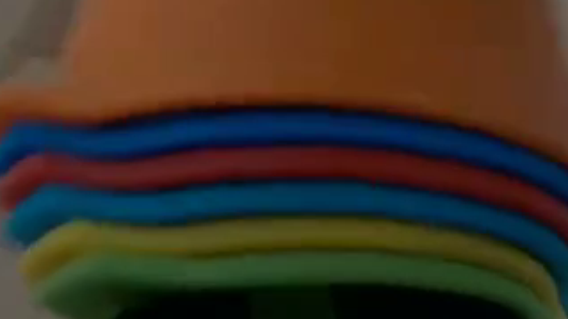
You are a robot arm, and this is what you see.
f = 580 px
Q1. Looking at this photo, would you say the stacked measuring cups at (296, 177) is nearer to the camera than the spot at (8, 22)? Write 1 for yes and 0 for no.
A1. 1

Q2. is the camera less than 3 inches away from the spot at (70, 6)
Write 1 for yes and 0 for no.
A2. 0

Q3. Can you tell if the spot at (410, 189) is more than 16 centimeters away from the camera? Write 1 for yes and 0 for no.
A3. 0

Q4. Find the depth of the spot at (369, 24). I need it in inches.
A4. Roughly 2.9 inches

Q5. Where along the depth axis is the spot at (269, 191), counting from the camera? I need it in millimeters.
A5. Roughly 68 millimeters

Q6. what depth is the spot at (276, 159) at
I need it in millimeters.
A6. Roughly 68 millimeters

